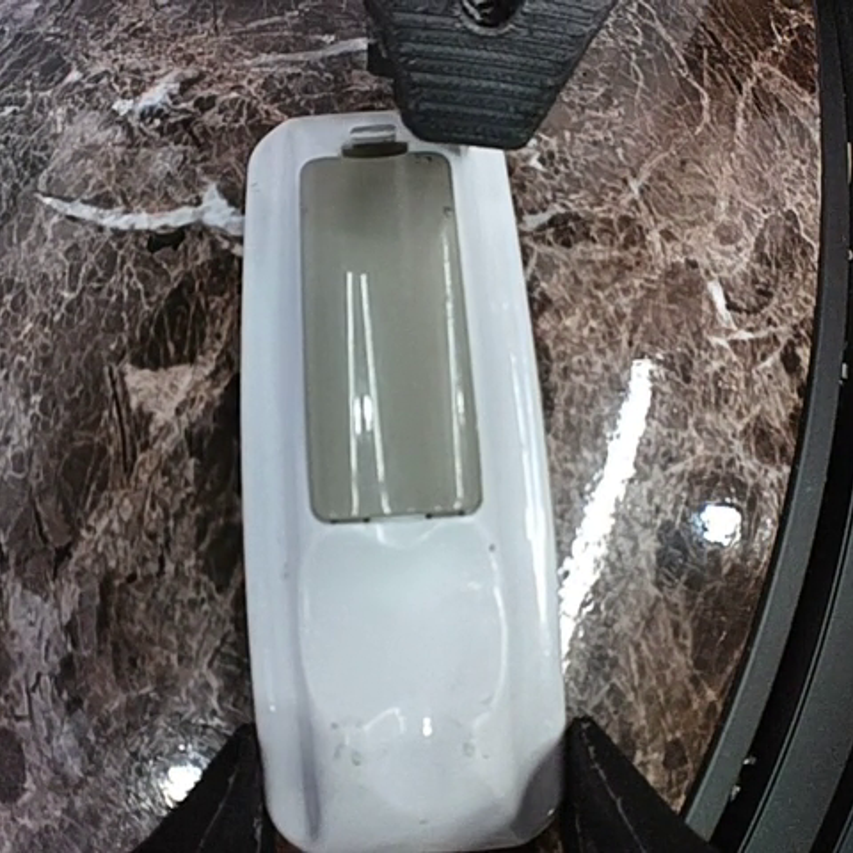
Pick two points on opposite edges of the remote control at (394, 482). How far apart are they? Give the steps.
Actual size ≈ 4.6 cm
Edge pixels: (242, 492), (547, 473)
Size in pixels = sqrt((547 - 242)^2 + (492 - 473)^2) = 306 px
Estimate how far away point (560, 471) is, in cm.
10.9
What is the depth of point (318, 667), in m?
0.081
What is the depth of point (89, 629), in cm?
10.0
